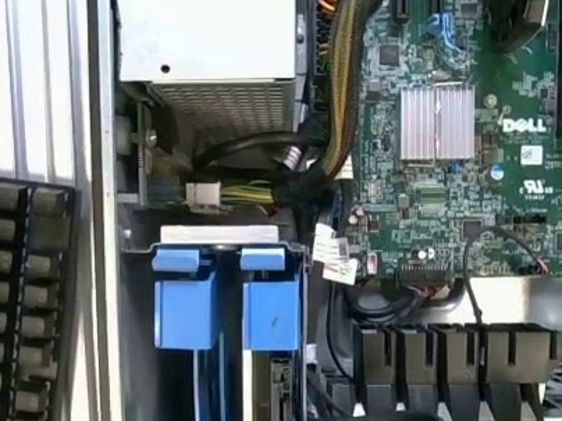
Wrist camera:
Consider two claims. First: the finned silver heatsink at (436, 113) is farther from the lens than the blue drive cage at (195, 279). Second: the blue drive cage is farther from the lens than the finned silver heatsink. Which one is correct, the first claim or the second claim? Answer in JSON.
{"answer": "the first claim"}
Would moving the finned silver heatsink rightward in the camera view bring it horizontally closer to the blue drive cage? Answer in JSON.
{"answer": "no"}
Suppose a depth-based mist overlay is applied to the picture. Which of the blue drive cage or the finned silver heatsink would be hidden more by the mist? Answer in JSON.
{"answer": "the finned silver heatsink"}
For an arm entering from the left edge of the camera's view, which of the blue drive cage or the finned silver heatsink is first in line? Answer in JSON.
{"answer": "the blue drive cage"}
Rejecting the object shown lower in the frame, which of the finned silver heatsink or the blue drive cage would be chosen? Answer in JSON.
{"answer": "the finned silver heatsink"}
